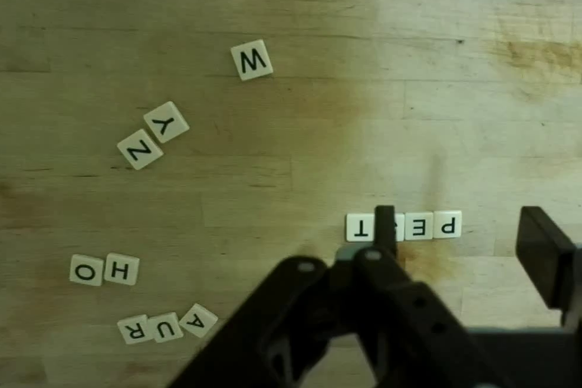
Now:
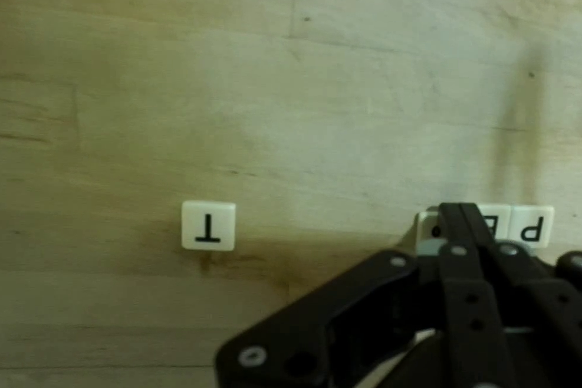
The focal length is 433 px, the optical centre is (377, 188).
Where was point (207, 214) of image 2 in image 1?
[360, 220]
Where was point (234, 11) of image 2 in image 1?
[373, 108]
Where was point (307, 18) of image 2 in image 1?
[412, 108]
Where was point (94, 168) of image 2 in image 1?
[298, 199]
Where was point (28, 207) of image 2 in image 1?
[263, 223]
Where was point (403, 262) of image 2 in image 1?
on the gripper
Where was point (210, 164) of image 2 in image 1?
[360, 192]
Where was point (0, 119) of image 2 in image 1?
[253, 177]
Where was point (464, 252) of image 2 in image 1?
on the gripper
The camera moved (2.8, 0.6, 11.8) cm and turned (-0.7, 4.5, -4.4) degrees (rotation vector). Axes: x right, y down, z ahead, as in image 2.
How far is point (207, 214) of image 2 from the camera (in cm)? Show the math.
In image 1: (360, 220)
Lens distortion: small
With the camera's turn undone = (360, 220) rotated by (0.7, -4.5, 4.4) degrees = (324, 212)
Disparity in x = 324 − 207 = 117 px
Pixels from centre = 324 − 377 = -53 px
Depth = (focal length × move right − pixels from centre × move ahead) ÷ disparity = (433 × 2.8 − (-53) × 11.8) ÷ 117 = (1212.4 − (-625.4)) ÷ 117 = 1837.8 ÷ 117 = 15.7 cm
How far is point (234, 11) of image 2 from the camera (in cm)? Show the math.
In image 1: (373, 108)
Lens distortion: small
With the camera's turn undone = (373, 108) rotated by (0.7, -4.5, 4.4) degrees = (345, 101)
Disparity in x = 345 − 234 = 111 px
Pixels from centre = 345 − 377 = -32 px
Depth = (focal length × move right − pixels from centre × move ahead) ÷ disparity = (433 × 2.8 − (-32) × 11.8) ÷ 111 = (1212.4 − (-377.6)) ÷ 111 = 1590 ÷ 111 = 14.3 cm
